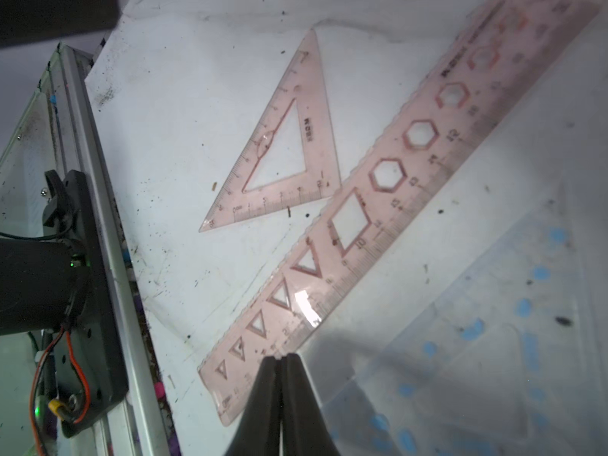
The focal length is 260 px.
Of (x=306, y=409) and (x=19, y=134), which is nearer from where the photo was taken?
(x=306, y=409)

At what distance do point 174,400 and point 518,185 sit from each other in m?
0.186

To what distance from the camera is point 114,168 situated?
20.5cm

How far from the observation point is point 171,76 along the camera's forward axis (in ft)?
0.614

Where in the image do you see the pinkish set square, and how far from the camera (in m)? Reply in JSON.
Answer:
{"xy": [317, 130], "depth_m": 0.126}

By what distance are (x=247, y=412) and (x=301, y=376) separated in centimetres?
2.0

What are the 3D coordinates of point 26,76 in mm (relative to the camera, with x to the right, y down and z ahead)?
(-383, -194, 309)

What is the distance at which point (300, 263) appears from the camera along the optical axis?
120 millimetres

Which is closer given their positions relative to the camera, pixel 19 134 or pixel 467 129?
pixel 467 129

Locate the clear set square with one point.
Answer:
(491,335)

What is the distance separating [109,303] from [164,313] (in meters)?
0.061

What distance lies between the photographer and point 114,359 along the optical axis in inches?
6.37

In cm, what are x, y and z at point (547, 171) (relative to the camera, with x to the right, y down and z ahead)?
(7.7, -1.7, 9.0)

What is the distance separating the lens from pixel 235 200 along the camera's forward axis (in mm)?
142

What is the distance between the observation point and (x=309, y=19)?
13.8 centimetres

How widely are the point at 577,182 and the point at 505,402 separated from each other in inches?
2.61

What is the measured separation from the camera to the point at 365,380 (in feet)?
0.338

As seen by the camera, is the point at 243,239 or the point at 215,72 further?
the point at 215,72

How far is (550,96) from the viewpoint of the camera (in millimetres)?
92
